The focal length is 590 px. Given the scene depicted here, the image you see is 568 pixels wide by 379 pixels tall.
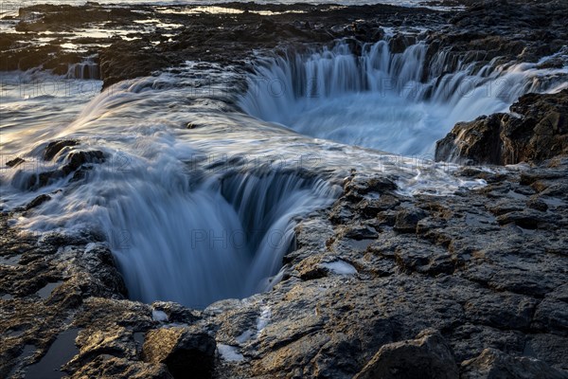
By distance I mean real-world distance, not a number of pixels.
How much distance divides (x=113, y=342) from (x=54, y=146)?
5.96 meters

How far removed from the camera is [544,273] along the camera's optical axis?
511 cm

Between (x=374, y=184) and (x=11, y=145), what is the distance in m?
7.84

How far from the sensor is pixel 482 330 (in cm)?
438

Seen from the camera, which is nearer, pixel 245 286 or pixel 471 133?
pixel 245 286

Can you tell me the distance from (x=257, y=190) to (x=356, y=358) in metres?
4.53

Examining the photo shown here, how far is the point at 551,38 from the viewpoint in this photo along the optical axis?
1608 cm

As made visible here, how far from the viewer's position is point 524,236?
596 cm

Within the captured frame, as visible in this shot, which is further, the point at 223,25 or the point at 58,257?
the point at 223,25

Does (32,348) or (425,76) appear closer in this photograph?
(32,348)

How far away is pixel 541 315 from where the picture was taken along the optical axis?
14.8 feet

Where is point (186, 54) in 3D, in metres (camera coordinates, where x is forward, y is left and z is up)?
(17.03, 2.79, 3.88)

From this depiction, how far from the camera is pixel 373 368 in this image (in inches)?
129

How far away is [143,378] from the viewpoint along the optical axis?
3.80 metres

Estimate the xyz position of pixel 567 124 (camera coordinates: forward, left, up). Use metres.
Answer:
(8.86, -4.24, 0.97)

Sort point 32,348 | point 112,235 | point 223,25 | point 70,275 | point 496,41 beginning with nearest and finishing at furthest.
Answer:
point 32,348 → point 70,275 → point 112,235 → point 496,41 → point 223,25

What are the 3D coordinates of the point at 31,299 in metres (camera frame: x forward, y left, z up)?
(5.27, 2.24, -0.98)

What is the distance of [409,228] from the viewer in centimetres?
628

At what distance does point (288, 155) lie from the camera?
924cm

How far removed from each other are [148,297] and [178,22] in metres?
23.7

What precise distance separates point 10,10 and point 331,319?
123 ft

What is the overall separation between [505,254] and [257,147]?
509 centimetres

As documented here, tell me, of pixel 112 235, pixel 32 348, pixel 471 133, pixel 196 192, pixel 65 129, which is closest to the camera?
pixel 32 348
